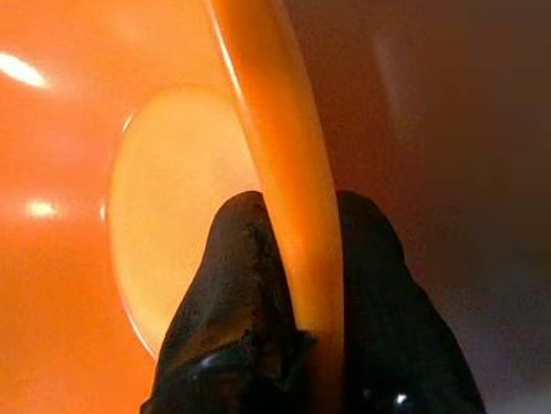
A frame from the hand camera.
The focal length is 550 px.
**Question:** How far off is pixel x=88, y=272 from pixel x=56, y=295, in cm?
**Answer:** As the crow flies, pixel x=56, y=295 to pixel x=88, y=272 is 1.4 cm.

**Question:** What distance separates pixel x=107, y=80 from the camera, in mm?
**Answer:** From where the picture was taken, pixel x=107, y=80 is about 169 mm away.

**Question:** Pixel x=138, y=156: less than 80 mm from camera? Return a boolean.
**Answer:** False

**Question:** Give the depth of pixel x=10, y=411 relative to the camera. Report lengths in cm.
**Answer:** Pixel x=10, y=411 has a depth from the camera of 17.9 cm.

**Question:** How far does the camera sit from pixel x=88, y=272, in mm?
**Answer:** The camera sees pixel x=88, y=272 at a depth of 192 mm.

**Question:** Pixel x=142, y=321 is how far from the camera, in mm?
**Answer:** Pixel x=142, y=321 lies at roughly 181 mm from the camera.

